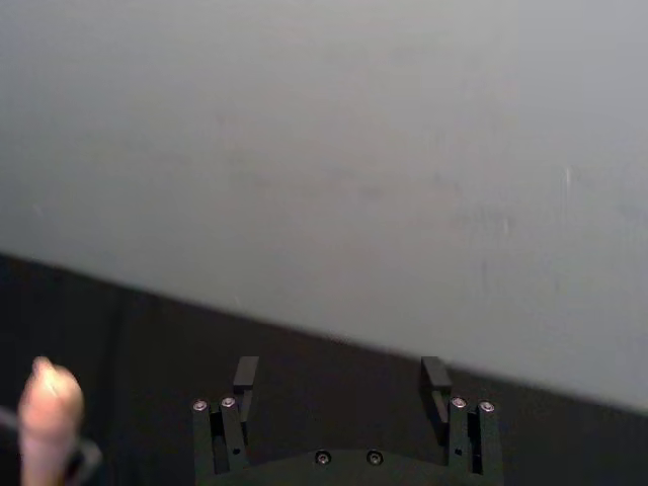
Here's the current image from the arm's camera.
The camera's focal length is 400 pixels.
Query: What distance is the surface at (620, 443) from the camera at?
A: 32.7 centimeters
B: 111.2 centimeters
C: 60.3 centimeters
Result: A
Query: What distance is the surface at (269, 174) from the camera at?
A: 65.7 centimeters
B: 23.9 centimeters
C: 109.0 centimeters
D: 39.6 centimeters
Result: D
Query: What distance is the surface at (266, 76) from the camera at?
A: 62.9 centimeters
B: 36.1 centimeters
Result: B
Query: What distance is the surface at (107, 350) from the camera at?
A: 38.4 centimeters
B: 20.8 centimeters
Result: A
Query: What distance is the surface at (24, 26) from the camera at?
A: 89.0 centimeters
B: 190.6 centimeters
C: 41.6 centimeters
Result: C
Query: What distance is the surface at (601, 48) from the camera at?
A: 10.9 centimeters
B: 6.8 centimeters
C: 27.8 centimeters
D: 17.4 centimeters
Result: C
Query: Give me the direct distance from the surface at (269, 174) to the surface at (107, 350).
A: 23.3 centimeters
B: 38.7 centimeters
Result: A
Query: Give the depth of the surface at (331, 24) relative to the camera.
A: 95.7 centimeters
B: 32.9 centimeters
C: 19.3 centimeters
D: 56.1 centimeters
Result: B
